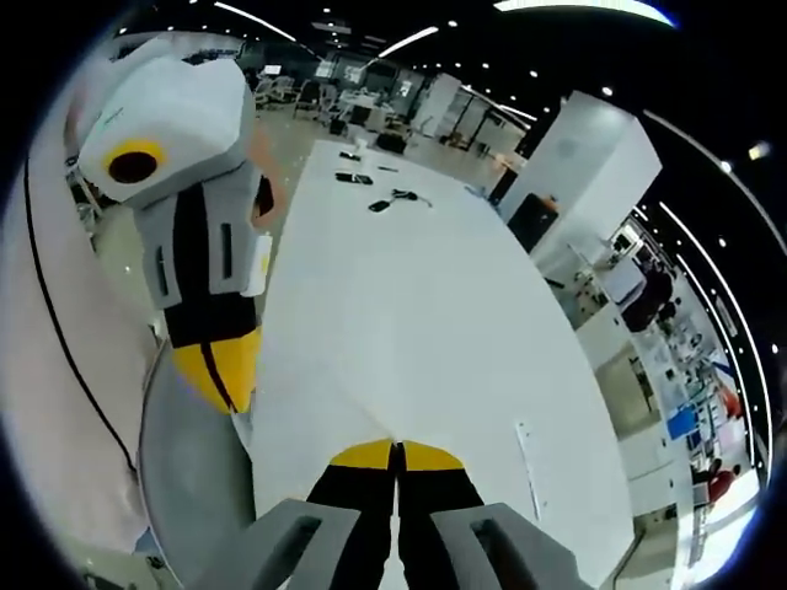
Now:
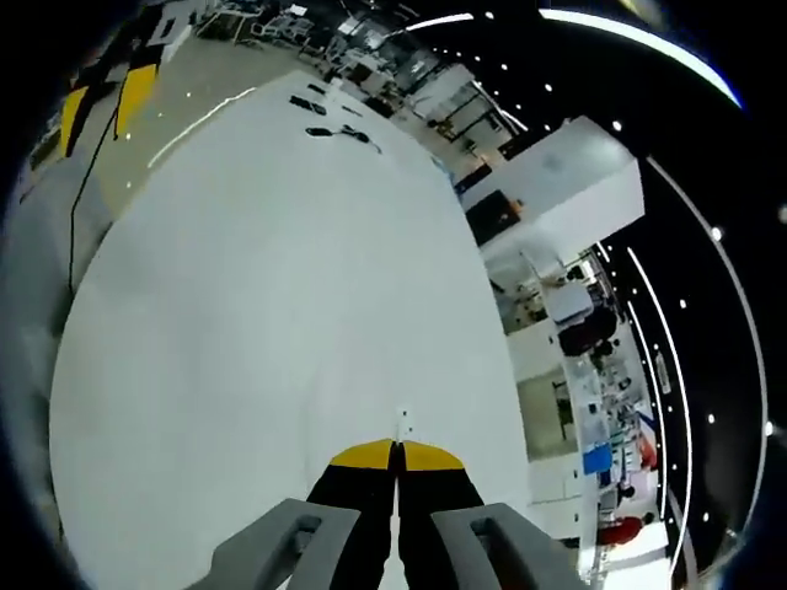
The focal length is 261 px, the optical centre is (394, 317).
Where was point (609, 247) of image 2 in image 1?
[643, 207]
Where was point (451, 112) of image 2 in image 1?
[456, 122]
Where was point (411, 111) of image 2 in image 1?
[420, 135]
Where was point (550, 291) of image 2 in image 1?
[604, 275]
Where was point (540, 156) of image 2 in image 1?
[554, 146]
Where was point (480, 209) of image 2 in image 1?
[519, 216]
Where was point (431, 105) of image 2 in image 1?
[435, 122]
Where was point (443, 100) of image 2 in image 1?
[444, 113]
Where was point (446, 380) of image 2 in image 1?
[543, 389]
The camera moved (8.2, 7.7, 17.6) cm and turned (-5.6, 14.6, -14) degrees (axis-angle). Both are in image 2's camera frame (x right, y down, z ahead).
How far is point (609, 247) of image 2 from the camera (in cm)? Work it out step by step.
Match in image 1: (643, 207)
Lens distortion: too large to triangulate
Depth ≈ 459.8 cm
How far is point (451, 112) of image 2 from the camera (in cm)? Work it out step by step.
Match in image 1: (456, 122)
Lens distortion: too large to triangulate
Depth ≈ 494.9 cm
